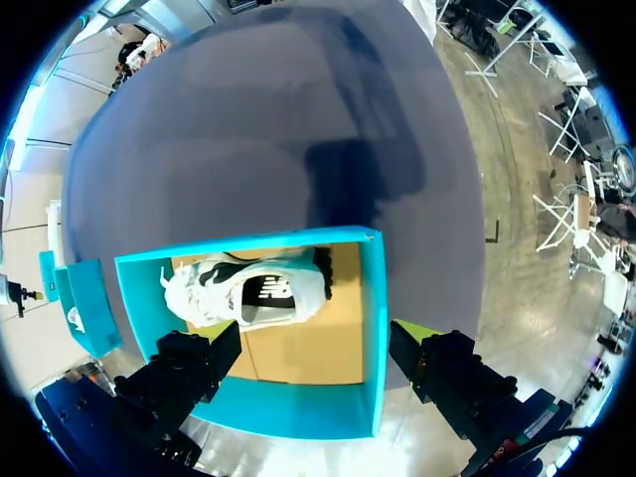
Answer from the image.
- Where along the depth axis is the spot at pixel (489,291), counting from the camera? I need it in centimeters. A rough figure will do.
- 101 cm.
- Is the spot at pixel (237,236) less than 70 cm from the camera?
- yes
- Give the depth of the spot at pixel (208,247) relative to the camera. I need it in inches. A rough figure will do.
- 7 in, roughly.
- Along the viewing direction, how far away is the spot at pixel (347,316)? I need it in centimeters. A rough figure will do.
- Close to 32 cm.
